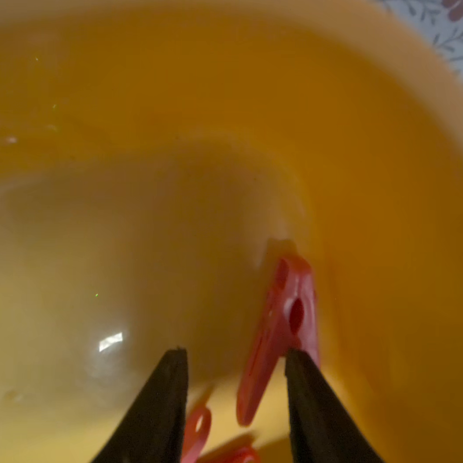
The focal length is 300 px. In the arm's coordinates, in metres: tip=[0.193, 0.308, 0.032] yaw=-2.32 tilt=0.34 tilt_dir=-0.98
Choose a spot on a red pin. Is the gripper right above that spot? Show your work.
Red pin: pixel (292, 303)
Spot straight below the gripper: (234, 347)
Offset right in the image ≈ 0.018 m
Offset up in the image ≈ 0.018 m
Image right, in the arm's axes = (cos(yaw), sin(yaw)) = (cos(-2.32), sin(-2.32)) = (-0.681, -0.732)
Image up, in the arm's axes = (-sin(yaw), cos(yaw)) = (0.732, -0.681)
Move = offset right × image right + offset up × image up = 0.018 × (-0.681, -0.732) + 0.018 × (0.732, -0.681) = (0.001, -0.025) m
Goal = tip + move = (0.193, 0.308) + (0.001, -0.025) = (0.194, 0.283) m
Length of the move = √(0.001² + (-0.025)²) = 0.025 m
Lined up (within 0.02 m)? 0.025 ≥ 0.02, so no
